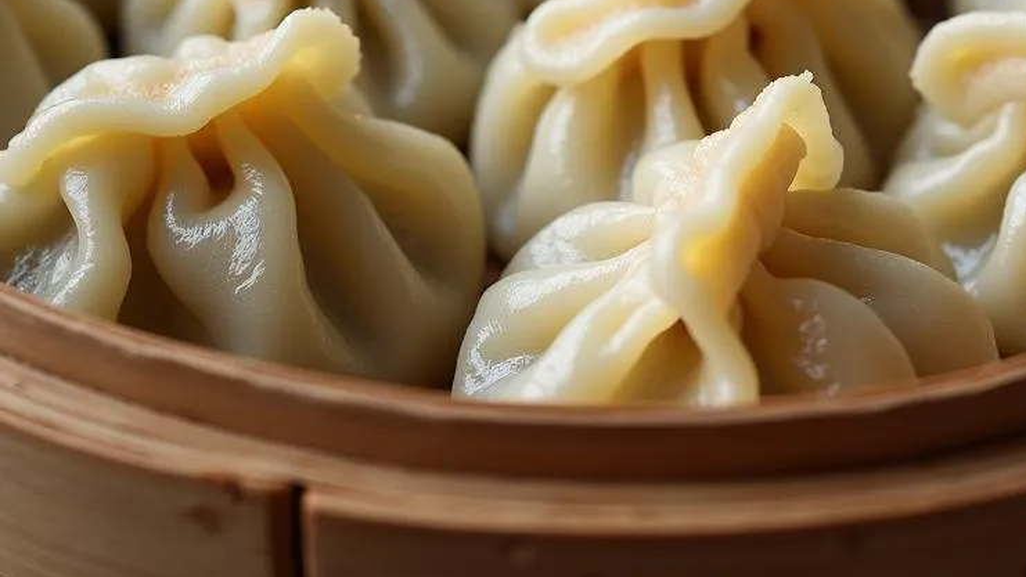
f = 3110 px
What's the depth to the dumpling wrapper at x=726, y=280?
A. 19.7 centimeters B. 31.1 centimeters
B
